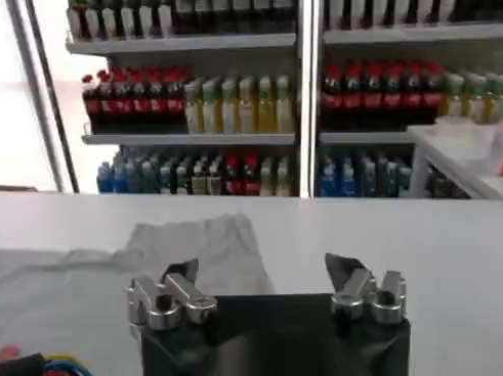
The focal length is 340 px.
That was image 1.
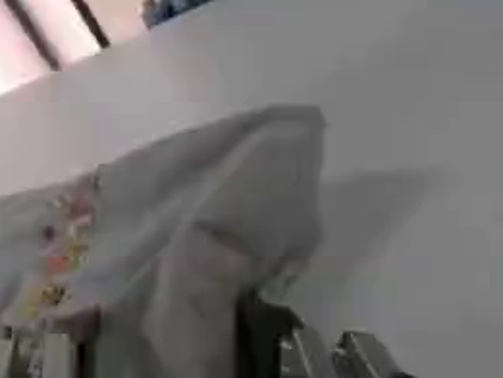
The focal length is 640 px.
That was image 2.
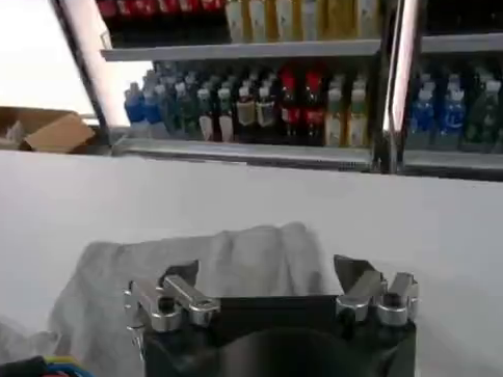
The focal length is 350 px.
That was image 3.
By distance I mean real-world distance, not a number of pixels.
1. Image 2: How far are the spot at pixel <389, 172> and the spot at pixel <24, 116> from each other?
Approx. 387 millimetres.
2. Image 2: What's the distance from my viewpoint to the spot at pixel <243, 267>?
Approx. 230 millimetres.
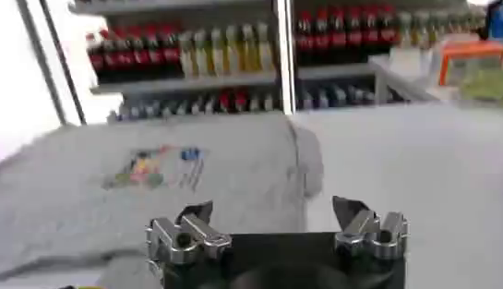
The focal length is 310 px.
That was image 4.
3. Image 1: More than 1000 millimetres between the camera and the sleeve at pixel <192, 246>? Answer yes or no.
No.
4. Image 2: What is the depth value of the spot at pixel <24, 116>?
Approx. 552 millimetres.
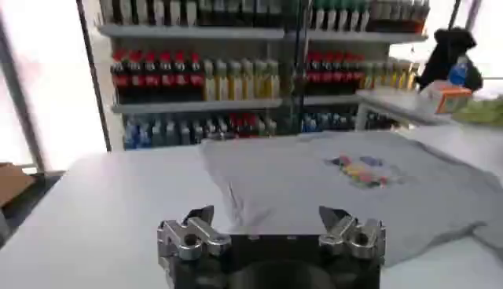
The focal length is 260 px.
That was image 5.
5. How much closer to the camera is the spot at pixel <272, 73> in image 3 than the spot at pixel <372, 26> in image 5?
363 millimetres.
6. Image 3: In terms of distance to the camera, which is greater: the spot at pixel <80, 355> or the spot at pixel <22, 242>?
The spot at pixel <22, 242>.
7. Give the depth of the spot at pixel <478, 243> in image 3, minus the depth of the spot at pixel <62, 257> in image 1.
-228 millimetres.
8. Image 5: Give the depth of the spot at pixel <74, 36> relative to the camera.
Approx. 1617 millimetres.
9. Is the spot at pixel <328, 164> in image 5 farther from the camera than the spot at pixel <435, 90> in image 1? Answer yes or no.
No.
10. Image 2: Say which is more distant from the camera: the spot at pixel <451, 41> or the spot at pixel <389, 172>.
The spot at pixel <451, 41>.
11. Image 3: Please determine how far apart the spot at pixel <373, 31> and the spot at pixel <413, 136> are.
Approx. 312 millimetres.
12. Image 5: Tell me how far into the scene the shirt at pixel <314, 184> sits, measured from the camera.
Approx. 512 millimetres.
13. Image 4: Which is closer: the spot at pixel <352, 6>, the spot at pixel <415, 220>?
The spot at pixel <415, 220>.
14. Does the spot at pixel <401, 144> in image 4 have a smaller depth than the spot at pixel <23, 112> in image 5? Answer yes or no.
Yes.
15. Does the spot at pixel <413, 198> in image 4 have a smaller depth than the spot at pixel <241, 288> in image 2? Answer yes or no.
No.
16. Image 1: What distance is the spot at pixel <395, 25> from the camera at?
Approx. 1184 millimetres.
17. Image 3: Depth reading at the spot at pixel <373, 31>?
Approx. 905 millimetres.
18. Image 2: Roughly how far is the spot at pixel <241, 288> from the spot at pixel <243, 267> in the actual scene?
Approx. 8 millimetres.
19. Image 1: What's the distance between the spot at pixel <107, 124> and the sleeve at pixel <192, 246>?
Approx. 1156 millimetres.
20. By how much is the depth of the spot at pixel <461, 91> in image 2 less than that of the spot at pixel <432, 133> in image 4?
112 millimetres.
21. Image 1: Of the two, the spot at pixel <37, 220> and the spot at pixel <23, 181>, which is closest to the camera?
The spot at pixel <37, 220>.
